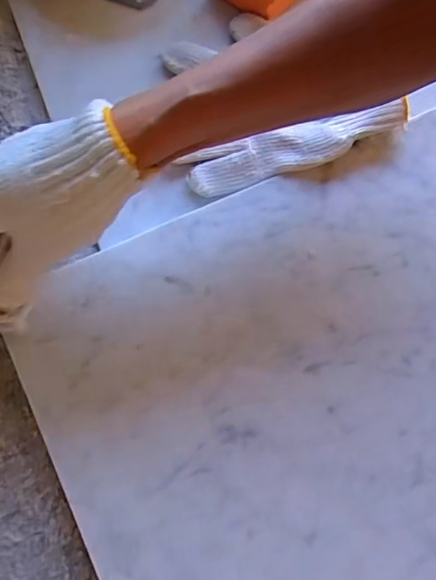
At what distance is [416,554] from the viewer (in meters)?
0.30

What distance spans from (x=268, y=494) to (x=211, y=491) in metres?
0.03

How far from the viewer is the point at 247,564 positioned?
287mm

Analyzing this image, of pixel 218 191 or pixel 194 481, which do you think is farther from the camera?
pixel 218 191

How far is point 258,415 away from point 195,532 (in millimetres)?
70

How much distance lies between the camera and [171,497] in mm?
290

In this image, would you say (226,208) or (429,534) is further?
(226,208)

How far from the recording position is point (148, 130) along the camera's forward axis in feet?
0.81

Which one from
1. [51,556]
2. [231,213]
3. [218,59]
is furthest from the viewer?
[231,213]

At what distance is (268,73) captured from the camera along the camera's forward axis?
0.25m

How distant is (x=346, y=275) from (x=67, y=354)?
0.590ft

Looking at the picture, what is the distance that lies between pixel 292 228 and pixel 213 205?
5.4 centimetres

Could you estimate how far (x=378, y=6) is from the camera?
0.25 m

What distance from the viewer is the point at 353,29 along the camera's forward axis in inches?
9.94

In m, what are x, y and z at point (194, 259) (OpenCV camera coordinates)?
(-0.016, -0.021, 0.333)

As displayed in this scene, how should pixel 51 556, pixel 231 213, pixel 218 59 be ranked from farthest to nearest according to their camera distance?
1. pixel 231 213
2. pixel 51 556
3. pixel 218 59

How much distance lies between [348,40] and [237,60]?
55 mm

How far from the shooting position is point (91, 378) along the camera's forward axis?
30.0 cm

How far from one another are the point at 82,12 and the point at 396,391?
0.36 meters

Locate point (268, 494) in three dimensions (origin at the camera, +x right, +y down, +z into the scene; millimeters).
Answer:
(27, 110, 298)

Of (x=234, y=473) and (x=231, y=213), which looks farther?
(x=231, y=213)

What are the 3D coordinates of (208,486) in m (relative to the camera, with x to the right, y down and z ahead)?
(-0.006, 0.106, 0.295)

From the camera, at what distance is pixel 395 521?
0.992ft
